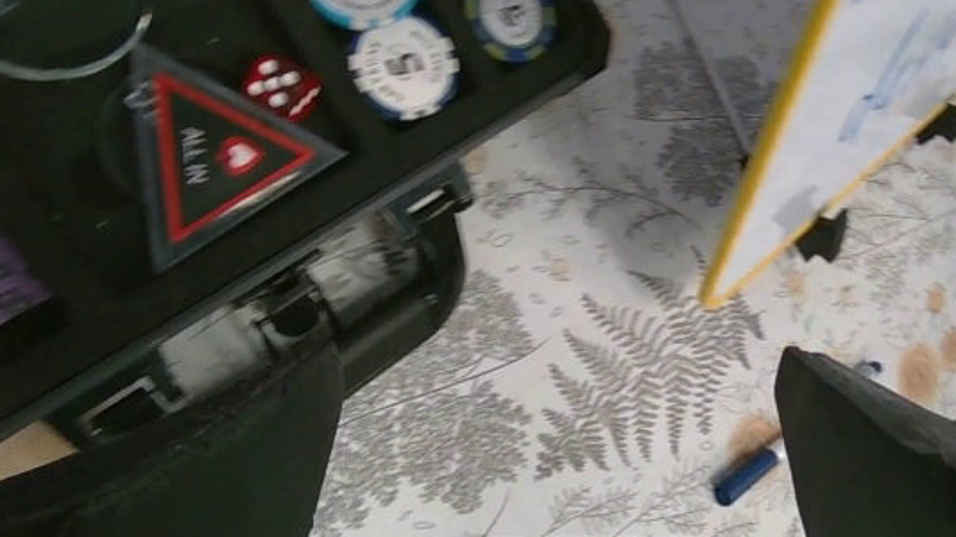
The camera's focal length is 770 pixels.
Compared with the jaws, the marker located at (749, 471) is off to the right.
The distance from the camera to the marker located at (749, 471) is 41.6cm.
